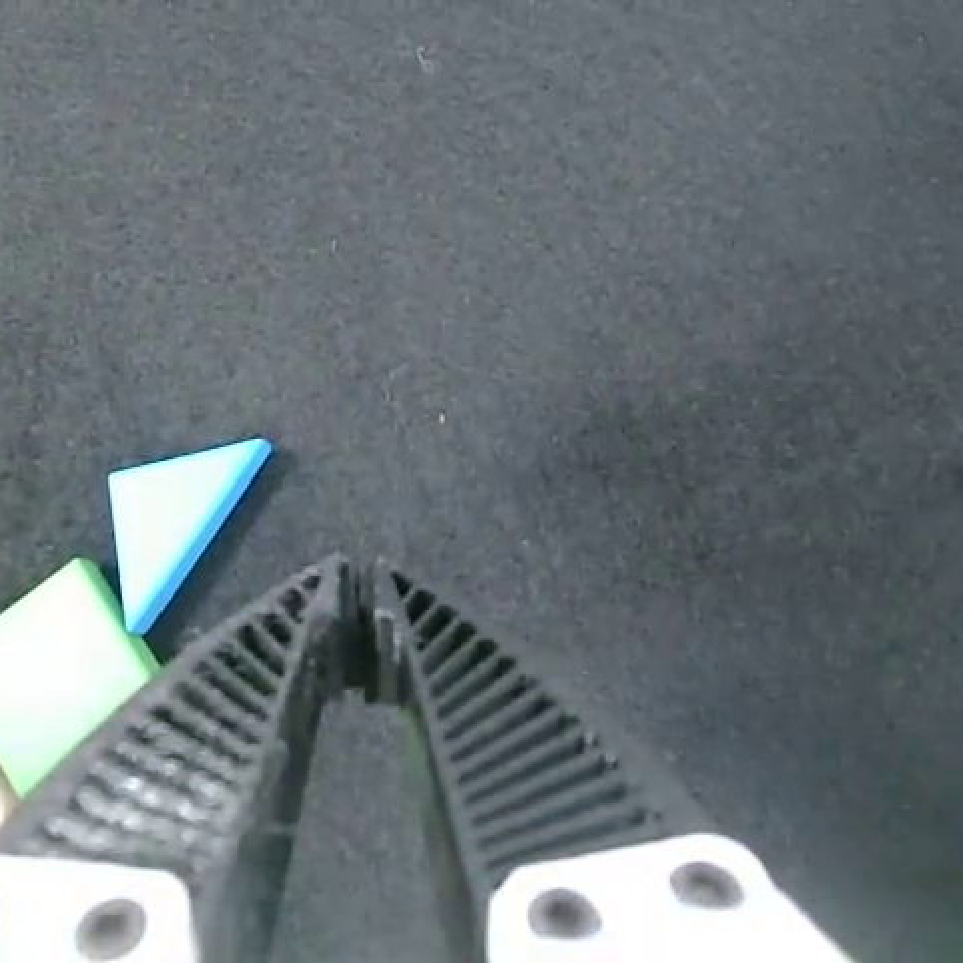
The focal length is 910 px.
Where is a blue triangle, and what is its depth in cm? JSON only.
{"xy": [173, 502], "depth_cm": 18.9}
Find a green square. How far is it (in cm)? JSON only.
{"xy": [53, 667], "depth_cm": 18.4}
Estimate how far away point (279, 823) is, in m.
0.095
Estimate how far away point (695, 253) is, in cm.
19.3
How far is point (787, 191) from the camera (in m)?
0.193
